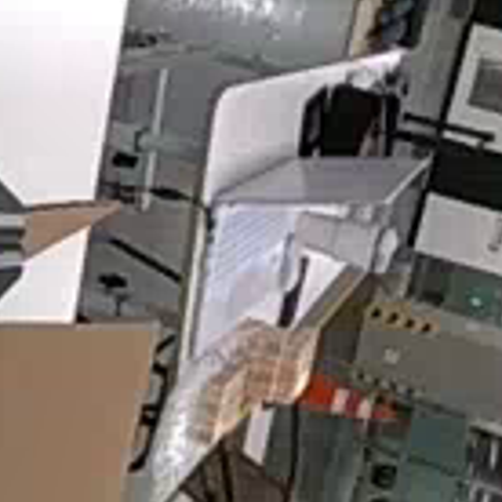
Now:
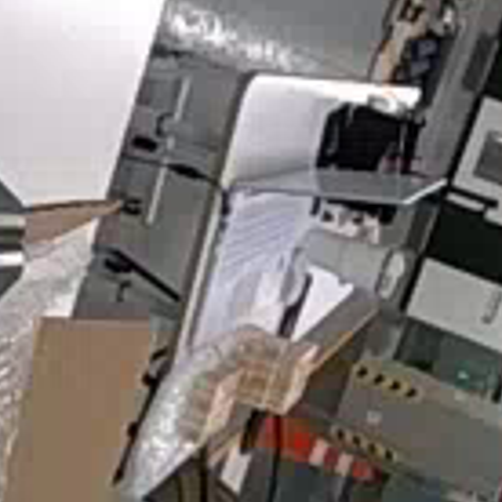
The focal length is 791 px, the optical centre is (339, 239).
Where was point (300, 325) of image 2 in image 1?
[299, 311]
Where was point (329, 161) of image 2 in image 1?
[312, 148]
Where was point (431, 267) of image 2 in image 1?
[434, 201]
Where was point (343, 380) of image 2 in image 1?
[357, 325]
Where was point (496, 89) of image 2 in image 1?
[484, 15]
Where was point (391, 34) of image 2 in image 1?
out of view
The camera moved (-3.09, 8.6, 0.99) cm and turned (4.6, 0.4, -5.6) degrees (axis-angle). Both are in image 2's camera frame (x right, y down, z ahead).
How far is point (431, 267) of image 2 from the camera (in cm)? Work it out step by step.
Same point in image 1: (434, 201)
Lens distortion: small
With the camera's turn undone = (434, 201) rotated by (-4.6, -0.4, 5.6) degrees = (429, 274)
Disparity in y = 274 - 267 = 7 px, too small to triangulate
Estimated depth ≈ 926.6 cm
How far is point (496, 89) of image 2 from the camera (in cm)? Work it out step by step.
Same point in image 1: (484, 15)
Lens distortion: small
With the camera's turn undone = (484, 15) rotated by (-4.6, -0.4, 5.6) degrees = (493, 97)
Disparity in y = 97 - 89 = 8 px, too small to triangulate
Estimated depth ≈ 887.0 cm
